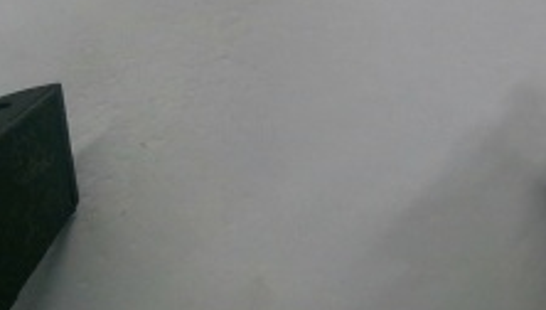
Q: 5 cm — is the spot at pixel (446,20) closer than that to the camera?
A: Nope.
Q: What's the camera's distance to the spot at pixel (288,212)?
A: 9.9 cm.
Q: Please verify whether the lens is less than 5 cm from the spot at pixel (318,168).
A: Nope.
Q: Give me the range from the camera to the spot at pixel (493,163).
A: 10.3 cm.
Q: Quick check: how far is the spot at pixel (311,30) from the spot at pixel (446,20)?
A: 3.0 cm.
